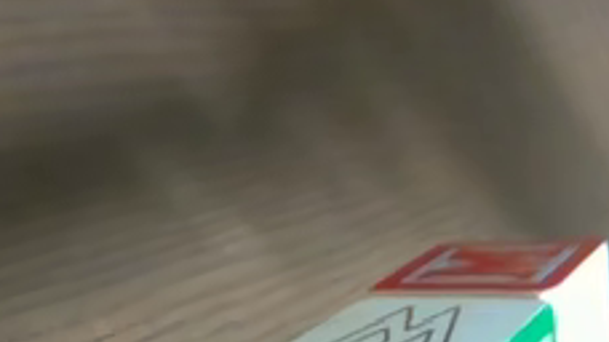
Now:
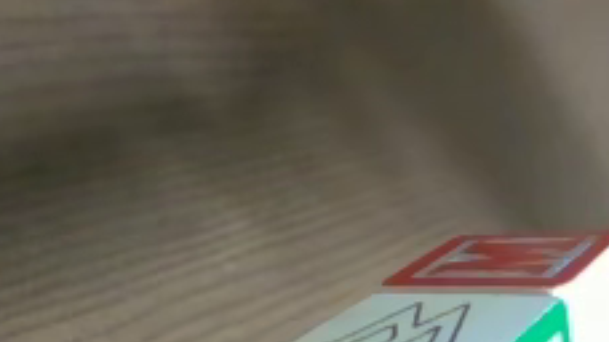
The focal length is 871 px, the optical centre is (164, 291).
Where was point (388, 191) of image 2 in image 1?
[389, 174]
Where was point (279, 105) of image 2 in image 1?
[280, 86]
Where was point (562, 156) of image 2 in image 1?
[562, 142]
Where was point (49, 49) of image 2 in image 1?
[49, 25]
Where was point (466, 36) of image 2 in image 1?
[468, 19]
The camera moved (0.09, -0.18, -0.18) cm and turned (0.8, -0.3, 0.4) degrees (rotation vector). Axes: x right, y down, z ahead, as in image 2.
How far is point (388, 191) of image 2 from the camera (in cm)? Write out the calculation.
In image 1: (389, 174)
Lens distortion: small
With the camera's turn undone = (389, 174) rotated by (-0.8, 0.3, -0.4) degrees = (393, 185)
Parallax in y = 185 − 191 = -6 px, too small to triangulate
Estimated depth ≈ 29.8 cm
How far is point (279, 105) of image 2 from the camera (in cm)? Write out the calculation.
In image 1: (280, 86)
Lens distortion: small
With the camera's turn undone = (280, 86) rotated by (-0.8, 0.3, -0.4) degrees = (283, 98)
Parallax in y = 98 − 105 = -7 px, too small to triangulate
Estimated depth ≈ 26.1 cm
